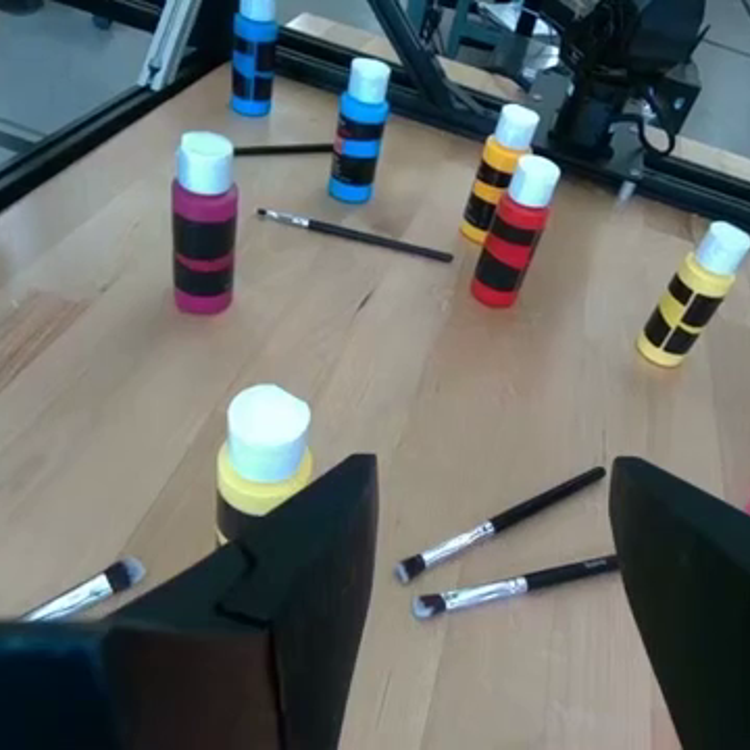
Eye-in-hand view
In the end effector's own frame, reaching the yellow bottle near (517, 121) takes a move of 4.3 centimeters right, 5.2 centimeters up and 39.6 centimeters forward.
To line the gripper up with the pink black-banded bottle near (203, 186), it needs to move 13.0 centimeters left.
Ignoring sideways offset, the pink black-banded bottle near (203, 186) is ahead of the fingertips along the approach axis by 25.6 centimeters.
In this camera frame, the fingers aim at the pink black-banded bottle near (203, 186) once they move up.
